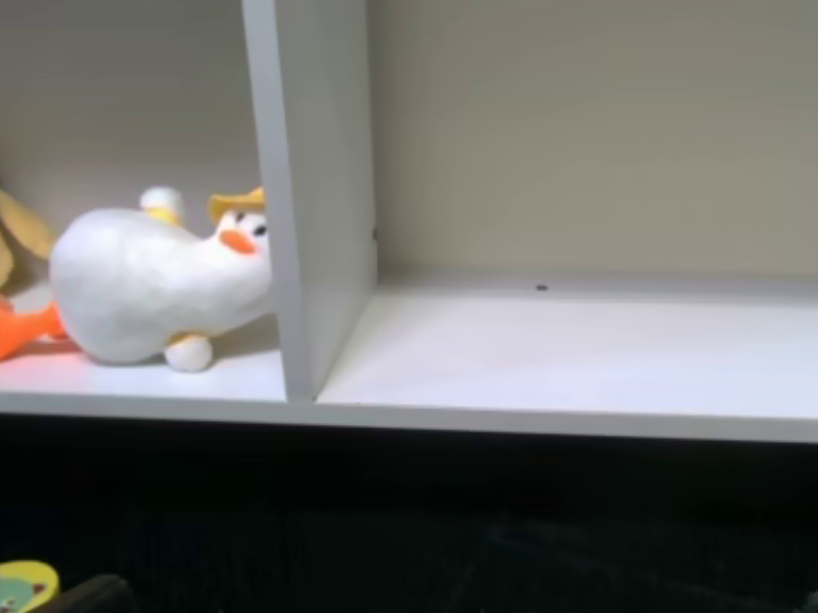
Which way does the white duck plush at (x=159, y=289) travel if it's shoved inward, toward the photo's middle, left or right?
[A] left [B] right
Answer:
B
Sweeping your eyes across from the left edge, would the white duck plush at (x=159, y=289) be seen after or before the midpoint?
[A] after [B] before
Answer:
B
